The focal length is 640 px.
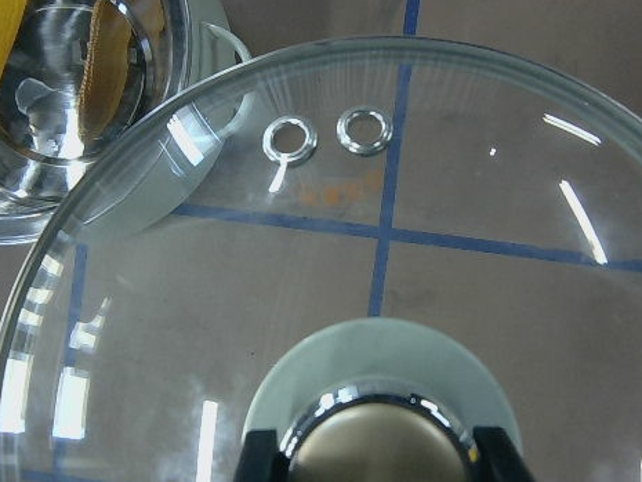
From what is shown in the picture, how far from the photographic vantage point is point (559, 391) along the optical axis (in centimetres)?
48.4

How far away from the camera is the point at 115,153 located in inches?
8.07

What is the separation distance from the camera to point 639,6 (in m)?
0.470

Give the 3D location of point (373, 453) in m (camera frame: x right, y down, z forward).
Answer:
(0.011, 0.045, 0.135)

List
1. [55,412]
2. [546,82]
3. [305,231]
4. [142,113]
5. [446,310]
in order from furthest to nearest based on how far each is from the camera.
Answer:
[446,310], [142,113], [305,231], [55,412], [546,82]

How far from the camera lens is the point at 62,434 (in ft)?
0.777

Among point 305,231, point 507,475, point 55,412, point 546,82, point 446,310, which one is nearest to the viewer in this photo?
point 507,475

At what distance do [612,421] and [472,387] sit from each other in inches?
14.06

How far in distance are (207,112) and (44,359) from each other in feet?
0.325

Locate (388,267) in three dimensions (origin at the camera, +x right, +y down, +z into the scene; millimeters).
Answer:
(52, 20, 487)

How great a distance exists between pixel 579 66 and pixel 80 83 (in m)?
0.372

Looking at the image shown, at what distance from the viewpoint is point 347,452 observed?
0.445 ft

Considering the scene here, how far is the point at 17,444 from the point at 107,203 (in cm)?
8.3

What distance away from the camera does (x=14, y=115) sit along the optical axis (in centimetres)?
47.2

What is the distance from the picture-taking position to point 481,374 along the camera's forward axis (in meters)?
0.161

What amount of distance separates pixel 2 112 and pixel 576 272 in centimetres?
44.2

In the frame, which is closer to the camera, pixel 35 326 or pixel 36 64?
pixel 35 326

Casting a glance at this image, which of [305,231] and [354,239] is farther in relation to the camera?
[354,239]

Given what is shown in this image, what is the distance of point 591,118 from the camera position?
7.67 inches

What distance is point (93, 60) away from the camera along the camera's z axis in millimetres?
461

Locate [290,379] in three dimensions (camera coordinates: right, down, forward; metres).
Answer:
(-0.008, 0.035, 0.161)

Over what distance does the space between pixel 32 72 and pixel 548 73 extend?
0.402m

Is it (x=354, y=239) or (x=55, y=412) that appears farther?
(x=354, y=239)
